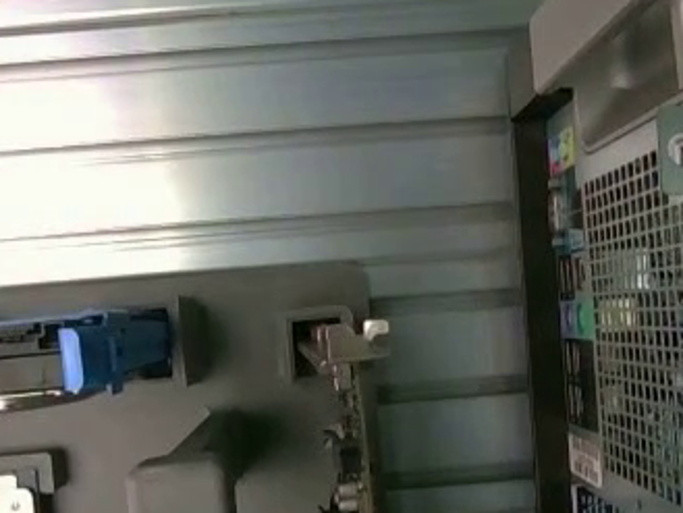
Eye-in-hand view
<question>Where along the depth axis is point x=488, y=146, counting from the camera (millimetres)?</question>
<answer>About 378 millimetres.</answer>
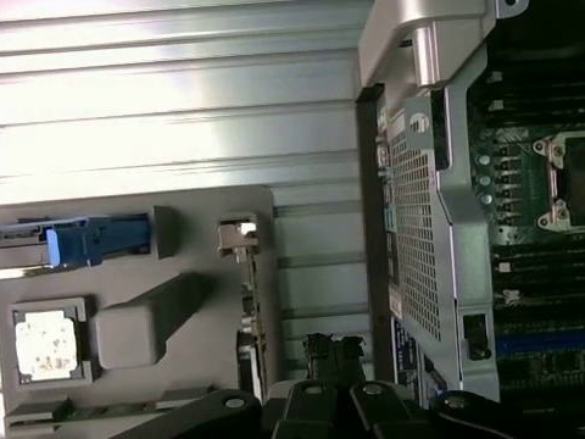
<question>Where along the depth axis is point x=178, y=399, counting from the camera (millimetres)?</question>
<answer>About 350 millimetres.</answer>
